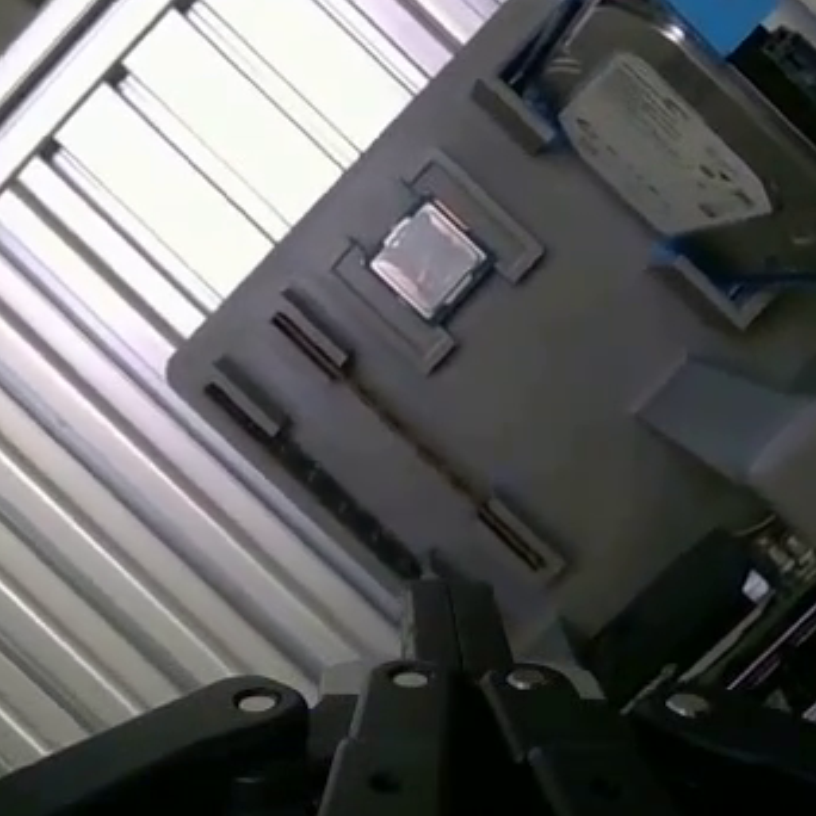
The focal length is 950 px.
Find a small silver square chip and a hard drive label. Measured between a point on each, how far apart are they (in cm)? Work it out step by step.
Small silver square chip: at (430, 261), depth ≈ 34.5 cm
Hard drive label: at (631, 127), depth ≈ 27.7 cm
Gap across the image ≈ 6.6 cm
Depth gap = 34.5 − 27.7 = 6.8 cm
Straight-line distance = √(gap across the image² + depth gap²) = √(6.6² + 6.8²) = 9.5 cm
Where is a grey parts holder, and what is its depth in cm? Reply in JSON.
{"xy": [444, 356], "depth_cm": 35.7}
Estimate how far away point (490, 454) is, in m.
0.360
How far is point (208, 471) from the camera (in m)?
0.374
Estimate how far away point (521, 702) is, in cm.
10.7
